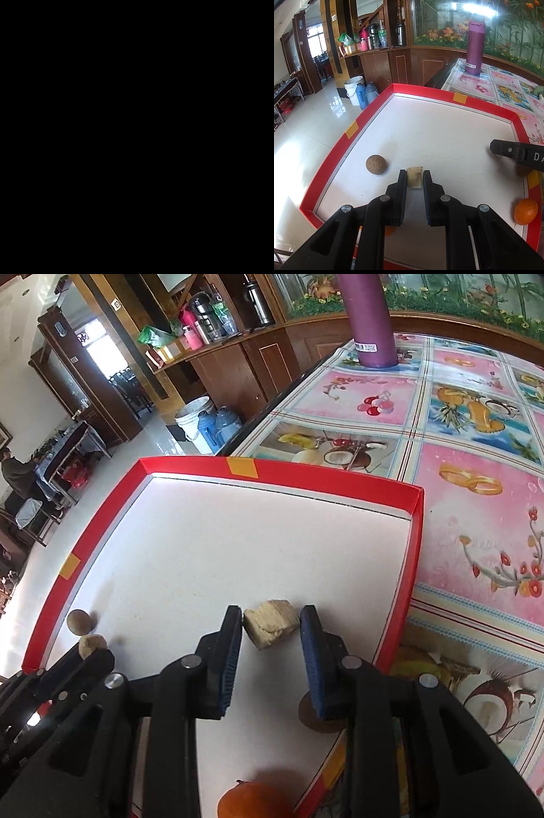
Question: Along the viewing direction, how far away is the purple flask at x=475, y=48? Use a full sentence.
Answer: The depth of the purple flask at x=475, y=48 is 33.0 cm.

Question: Is the tan fruit chunk at x=414, y=180 nearer the camera than the red-rimmed tray at x=459, y=97 is? True or false?
Answer: true

Question: Estimate depth: pixel x=418, y=169. Use a full sentence.
Answer: The picture puts pixel x=418, y=169 at a depth of 12.3 cm.

